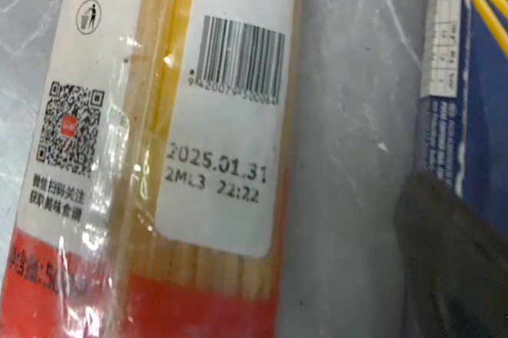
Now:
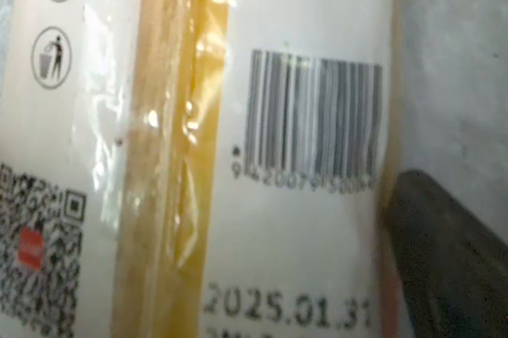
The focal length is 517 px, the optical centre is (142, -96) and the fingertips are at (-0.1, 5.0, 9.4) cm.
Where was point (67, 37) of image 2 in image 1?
[99, 5]
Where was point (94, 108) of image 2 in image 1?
[112, 43]
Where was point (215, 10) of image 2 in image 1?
out of view
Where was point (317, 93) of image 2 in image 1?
[240, 42]
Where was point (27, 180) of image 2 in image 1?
[69, 87]
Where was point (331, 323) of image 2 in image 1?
[239, 174]
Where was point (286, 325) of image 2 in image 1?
[213, 171]
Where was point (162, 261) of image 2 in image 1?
[145, 130]
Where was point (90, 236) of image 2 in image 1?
[105, 114]
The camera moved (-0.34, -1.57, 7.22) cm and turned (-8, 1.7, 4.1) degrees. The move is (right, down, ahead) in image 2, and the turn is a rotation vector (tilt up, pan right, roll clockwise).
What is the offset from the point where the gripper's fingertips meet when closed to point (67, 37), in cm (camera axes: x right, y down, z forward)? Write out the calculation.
In image 1: (99, 5)
Lens distortion: small
Without the rotation = (99, 5) rotated by (8, -1.7, -4.1) degrees = (89, -65)
Disparity in y = -65 - 37 = -102 px
Pixels from centre = -65 - (-96) = 31 px
Depth = (focal length * move down - pixels from centre * move ahead) / disparity = (517 * (-1.57) - 31 * 7.22) / (-102) = (-811.69 - 223.82) / (-102) = -1035.51 / (-102) = 10.2 cm
Right of the camera = (x - centre x) * depth / focal length = (67 - 142) * 10.2 / 517 = -1.5 cm
Down from the camera = (y - centre y) * depth / focal length = (37 - (-96)) * 10.2 / 517 = 2.6 cm
Offset = (right, down, depth) - fingertips = (-1.5, 2.6, 10.2) - (-0.1, 5.0, 9.4) = (-1.4, -2.4, 0.8) cm
Between the fingers? no
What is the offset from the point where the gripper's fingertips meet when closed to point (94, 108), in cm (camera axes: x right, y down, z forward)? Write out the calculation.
In image 1: (112, 43)
Lens distortion: small
Without the rotation = (112, 43) rotated by (8, -1.7, -4.1) degrees = (105, -30)
Disparity in y = -30 - 108 = -138 px
Pixels from centre = -30 - (-96) = 66 px
Depth = (focal length * move down - pixels from centre * move ahead) / disparity = (517 * (-1.57) - 66 * 7.22) / (-138) = (-811.69 - 476.52) / (-138) = -1288.21 / (-138) = 9.3 cm
Right of the camera ~ -0.9 cm
Down from the camera ~ 3.5 cm
Offset = (right, down, depth) - fingertips = (-0.9, 3.5, 9.3) - (-0.1, 5.0, 9.4) = (-0.8, -1.5, -0.1) cm
Between the fingers? maybe
